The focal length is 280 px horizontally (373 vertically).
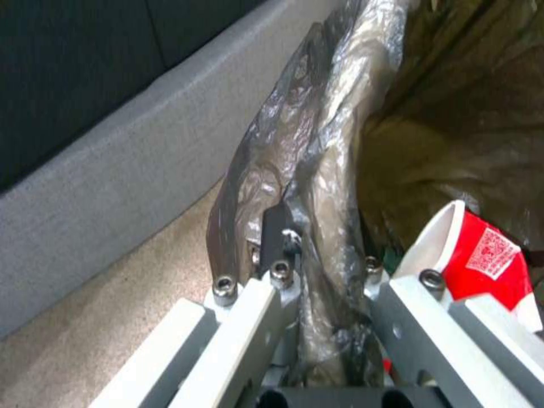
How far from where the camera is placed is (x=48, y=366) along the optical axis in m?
0.416

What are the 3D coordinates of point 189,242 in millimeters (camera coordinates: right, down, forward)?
(-148, 50, 497)

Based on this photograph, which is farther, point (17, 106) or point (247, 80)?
point (247, 80)

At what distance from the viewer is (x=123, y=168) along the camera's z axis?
15.76 inches

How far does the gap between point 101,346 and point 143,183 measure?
20.3 centimetres

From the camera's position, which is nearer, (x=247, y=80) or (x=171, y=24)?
(x=171, y=24)

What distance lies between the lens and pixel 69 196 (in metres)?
0.367

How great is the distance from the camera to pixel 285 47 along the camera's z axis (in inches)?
22.50

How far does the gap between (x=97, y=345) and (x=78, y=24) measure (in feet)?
1.136

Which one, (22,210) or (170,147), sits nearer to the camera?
(22,210)

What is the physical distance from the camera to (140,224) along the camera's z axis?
471 mm

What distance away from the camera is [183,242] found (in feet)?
1.633

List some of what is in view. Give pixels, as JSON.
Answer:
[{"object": "bag liner", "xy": [306, 187]}]

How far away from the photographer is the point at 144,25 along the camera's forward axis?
359 millimetres

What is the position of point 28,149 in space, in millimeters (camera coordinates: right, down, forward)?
(-279, -48, 312)

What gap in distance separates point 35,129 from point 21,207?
0.080 m

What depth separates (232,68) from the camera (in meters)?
0.468

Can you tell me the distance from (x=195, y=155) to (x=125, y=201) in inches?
4.93
